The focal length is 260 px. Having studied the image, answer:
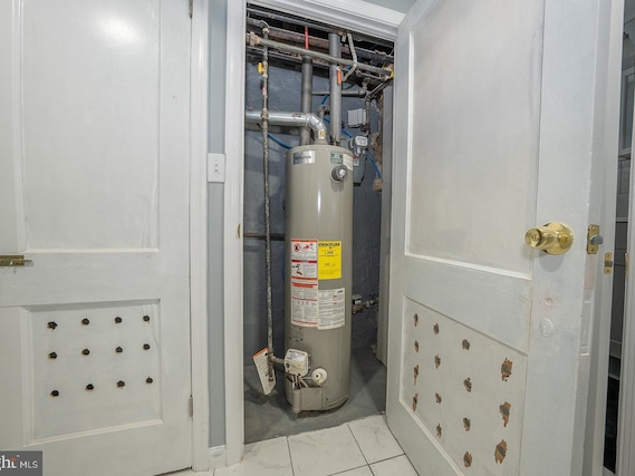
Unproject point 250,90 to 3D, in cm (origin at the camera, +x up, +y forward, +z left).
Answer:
(97, 171, 43)

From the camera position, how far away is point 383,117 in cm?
186

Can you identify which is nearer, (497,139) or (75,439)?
(497,139)

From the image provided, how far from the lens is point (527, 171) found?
590 mm

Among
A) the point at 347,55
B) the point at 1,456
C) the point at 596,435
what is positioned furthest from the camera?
the point at 347,55

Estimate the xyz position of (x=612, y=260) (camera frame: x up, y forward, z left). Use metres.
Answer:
(-0.05, 0.53, -0.61)

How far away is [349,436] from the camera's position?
1164 mm

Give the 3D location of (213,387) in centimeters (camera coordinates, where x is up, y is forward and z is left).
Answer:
(-57, 100, 39)

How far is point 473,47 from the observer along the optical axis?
0.73 meters

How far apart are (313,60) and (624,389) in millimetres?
1938

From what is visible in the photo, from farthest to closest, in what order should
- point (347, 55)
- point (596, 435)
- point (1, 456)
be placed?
point (347, 55)
point (1, 456)
point (596, 435)

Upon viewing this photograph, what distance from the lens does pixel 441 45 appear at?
86 cm

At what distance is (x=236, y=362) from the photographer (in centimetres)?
101

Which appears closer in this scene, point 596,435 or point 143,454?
point 596,435

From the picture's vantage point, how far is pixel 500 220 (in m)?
0.65

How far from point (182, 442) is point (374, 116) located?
218 centimetres

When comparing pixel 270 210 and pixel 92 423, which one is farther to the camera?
pixel 270 210

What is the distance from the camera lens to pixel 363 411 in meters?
1.32

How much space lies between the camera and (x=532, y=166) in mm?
578

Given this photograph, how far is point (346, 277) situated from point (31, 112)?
4.20ft

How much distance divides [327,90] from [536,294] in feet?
5.85

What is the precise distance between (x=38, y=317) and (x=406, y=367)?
1.32m

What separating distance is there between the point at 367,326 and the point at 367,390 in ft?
1.93
